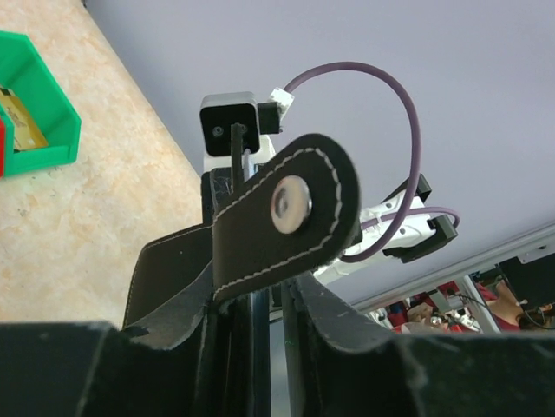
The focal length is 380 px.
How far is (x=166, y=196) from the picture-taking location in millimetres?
746

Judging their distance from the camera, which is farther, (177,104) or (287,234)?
(177,104)

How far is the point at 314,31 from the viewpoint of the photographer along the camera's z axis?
2.626 feet

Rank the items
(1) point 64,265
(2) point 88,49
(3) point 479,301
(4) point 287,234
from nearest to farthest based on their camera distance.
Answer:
1. (4) point 287,234
2. (1) point 64,265
3. (2) point 88,49
4. (3) point 479,301

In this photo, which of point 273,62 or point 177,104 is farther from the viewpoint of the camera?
point 177,104

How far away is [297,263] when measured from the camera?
7.6 centimetres

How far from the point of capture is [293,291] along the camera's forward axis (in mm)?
106

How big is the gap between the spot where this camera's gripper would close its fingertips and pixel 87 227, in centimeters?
47.9

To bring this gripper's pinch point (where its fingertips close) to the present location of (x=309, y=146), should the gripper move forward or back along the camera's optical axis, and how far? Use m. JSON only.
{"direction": "back", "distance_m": 0.071}

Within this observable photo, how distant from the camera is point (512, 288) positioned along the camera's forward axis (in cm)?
97.6

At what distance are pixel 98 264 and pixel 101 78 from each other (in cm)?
41.8

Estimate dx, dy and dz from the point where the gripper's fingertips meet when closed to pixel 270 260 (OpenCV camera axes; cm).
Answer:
(0.7, -0.8, -6.7)

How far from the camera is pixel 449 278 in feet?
2.96

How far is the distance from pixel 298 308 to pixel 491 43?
836mm

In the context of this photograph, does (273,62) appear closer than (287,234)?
No

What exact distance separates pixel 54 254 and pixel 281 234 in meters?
0.50

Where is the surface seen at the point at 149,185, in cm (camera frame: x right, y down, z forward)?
(-24.9, -4.5, 71.4)

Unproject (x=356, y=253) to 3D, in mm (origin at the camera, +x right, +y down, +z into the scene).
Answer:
(94, 54, 456)

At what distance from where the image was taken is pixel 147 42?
2.915ft

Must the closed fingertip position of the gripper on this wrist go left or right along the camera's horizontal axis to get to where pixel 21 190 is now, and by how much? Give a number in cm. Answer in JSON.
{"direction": "left", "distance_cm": 33.3}

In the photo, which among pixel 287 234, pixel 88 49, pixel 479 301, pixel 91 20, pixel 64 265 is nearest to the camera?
pixel 287 234

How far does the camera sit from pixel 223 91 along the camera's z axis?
886 mm

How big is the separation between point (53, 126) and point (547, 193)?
934 millimetres

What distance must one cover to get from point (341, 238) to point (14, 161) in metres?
0.51

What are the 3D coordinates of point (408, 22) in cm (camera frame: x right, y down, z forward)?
(26.1, -37.1, 75.7)

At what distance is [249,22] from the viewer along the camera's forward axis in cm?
82.2

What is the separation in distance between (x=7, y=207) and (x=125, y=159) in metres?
0.26
